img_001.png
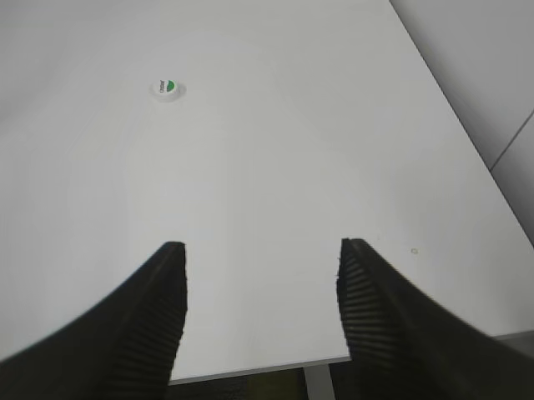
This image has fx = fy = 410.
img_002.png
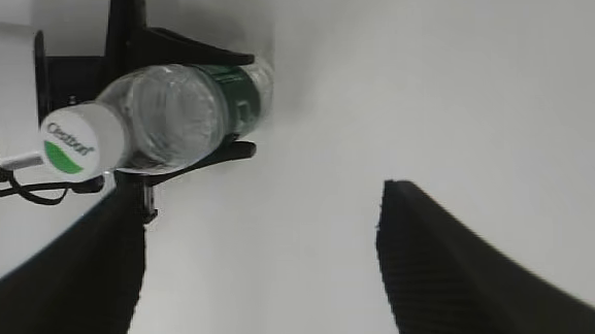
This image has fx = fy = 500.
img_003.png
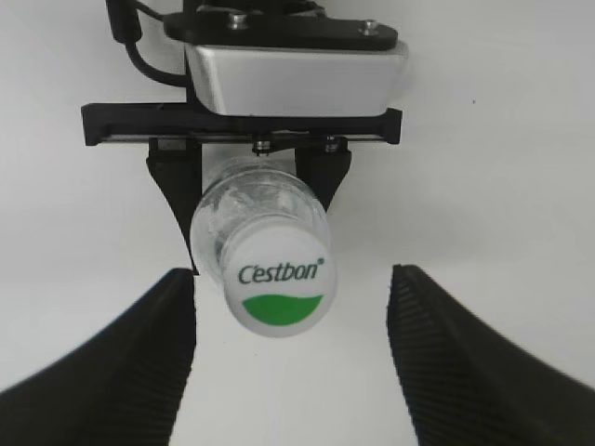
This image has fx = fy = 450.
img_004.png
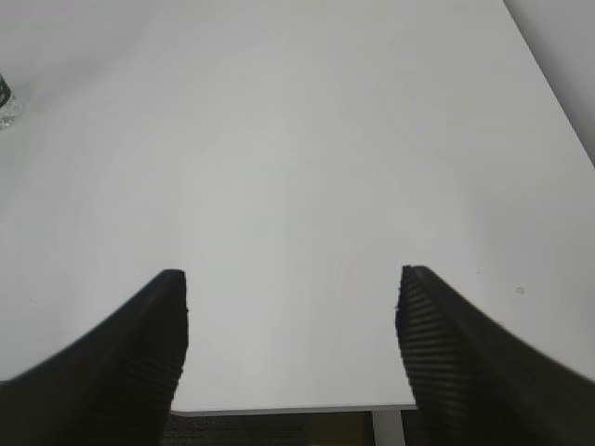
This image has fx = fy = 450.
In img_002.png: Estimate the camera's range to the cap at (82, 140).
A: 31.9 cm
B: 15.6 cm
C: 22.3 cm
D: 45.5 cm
C

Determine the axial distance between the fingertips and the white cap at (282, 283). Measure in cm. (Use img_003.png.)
1.2 cm

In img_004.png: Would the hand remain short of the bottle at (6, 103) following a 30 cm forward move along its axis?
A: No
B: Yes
B

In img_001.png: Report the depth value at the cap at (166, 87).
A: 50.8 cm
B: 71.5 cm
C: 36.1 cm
A

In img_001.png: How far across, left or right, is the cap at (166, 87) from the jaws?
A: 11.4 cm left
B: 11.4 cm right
A

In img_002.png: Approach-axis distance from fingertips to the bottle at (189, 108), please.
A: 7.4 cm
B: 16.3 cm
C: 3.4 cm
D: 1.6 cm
B

